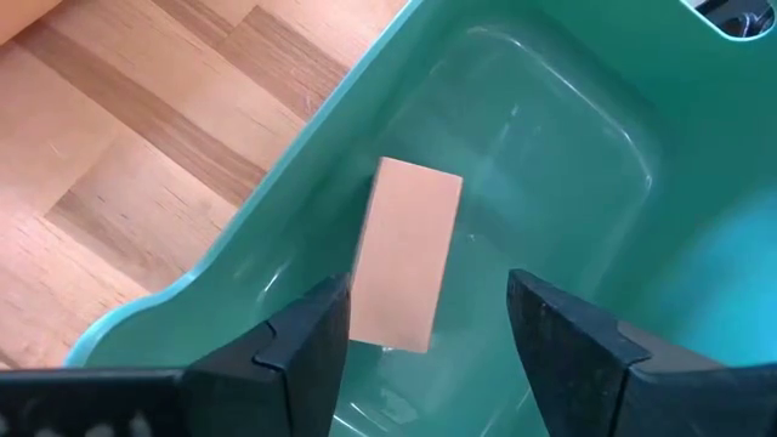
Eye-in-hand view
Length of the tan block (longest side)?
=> I'd guess 61 mm.
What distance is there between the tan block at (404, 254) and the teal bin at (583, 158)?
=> About 99 mm.
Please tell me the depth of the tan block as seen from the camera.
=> Roughly 131 mm.
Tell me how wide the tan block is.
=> About 30 mm across.
